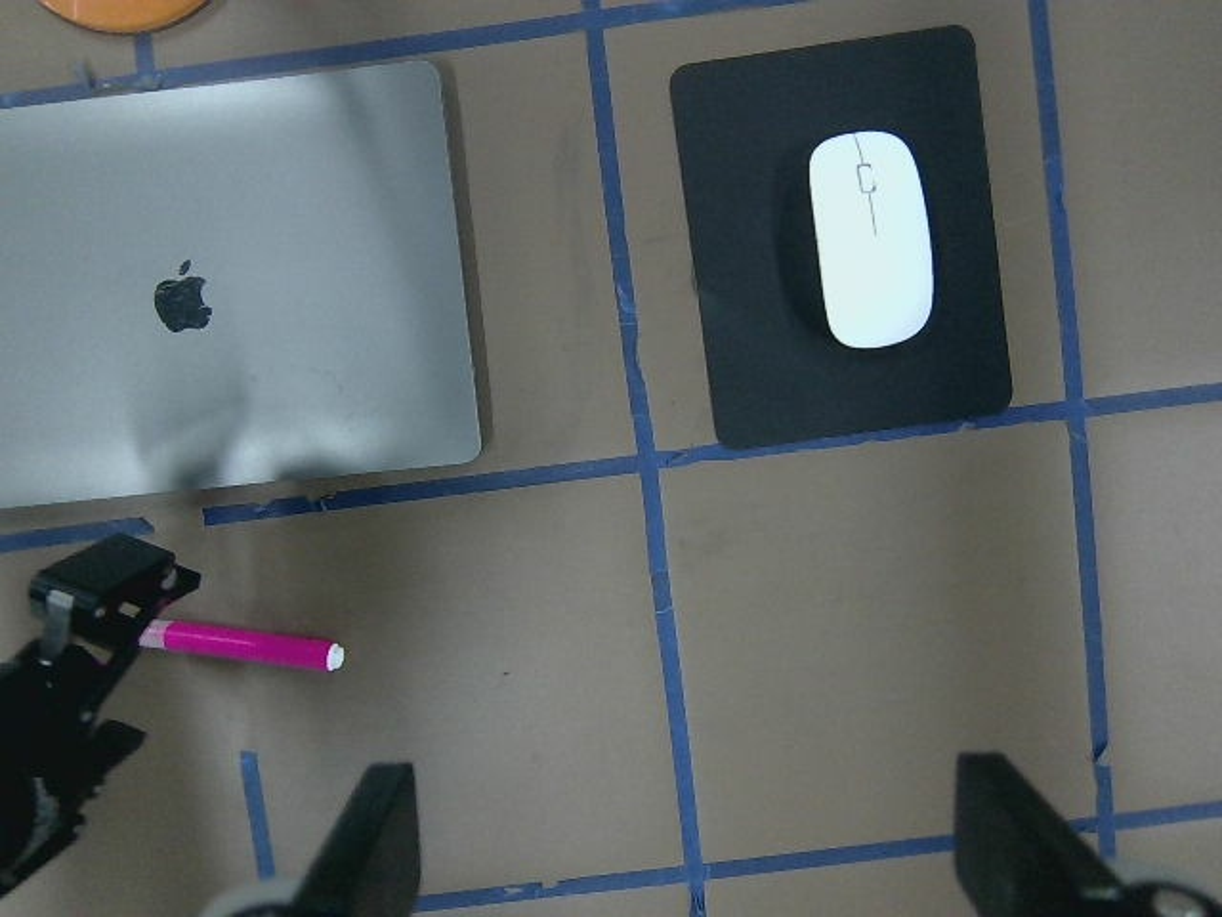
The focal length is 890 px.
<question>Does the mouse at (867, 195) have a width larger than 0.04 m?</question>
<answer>yes</answer>
